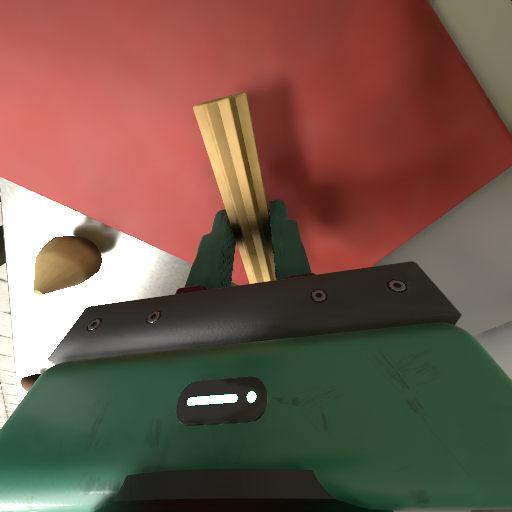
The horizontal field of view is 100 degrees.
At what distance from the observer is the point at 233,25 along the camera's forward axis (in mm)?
114

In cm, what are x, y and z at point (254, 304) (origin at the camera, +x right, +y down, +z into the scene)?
(0.0, 1.4, 6.2)

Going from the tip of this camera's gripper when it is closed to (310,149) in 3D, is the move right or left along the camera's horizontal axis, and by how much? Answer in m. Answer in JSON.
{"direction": "right", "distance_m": 0.042}

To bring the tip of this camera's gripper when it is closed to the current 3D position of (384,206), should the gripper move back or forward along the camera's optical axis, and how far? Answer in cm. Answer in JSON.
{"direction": "forward", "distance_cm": 3.0}

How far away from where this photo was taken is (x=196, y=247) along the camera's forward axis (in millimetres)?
208

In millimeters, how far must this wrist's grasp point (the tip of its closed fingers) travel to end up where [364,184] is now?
95

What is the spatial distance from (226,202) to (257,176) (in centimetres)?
2.4

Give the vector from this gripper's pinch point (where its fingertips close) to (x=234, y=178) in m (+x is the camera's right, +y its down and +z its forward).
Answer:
(-0.009, -0.013, -0.039)

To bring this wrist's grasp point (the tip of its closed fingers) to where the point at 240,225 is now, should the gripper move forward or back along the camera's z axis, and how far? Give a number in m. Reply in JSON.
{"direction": "back", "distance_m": 0.022}

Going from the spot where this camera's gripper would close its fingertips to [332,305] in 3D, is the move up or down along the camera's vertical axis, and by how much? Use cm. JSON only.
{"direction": "down", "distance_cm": 4.1}

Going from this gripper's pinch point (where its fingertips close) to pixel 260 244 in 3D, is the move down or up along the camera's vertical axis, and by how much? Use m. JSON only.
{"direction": "down", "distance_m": 0.020}

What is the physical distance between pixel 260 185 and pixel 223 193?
0.071 ft

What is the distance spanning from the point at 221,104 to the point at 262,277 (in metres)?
0.107

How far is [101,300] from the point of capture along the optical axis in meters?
0.279

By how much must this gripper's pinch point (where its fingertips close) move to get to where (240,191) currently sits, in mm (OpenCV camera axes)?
(-6, -8, -34)

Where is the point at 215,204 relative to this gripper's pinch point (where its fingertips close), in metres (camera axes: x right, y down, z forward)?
(-0.031, -0.016, 0.029)

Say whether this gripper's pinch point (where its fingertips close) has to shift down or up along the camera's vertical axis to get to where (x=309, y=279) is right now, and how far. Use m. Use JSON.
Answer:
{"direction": "down", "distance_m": 0.035}

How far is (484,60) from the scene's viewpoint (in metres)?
0.131

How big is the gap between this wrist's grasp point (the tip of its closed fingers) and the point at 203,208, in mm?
54

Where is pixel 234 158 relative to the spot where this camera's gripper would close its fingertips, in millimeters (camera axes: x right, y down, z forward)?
(-8, -21, -45)
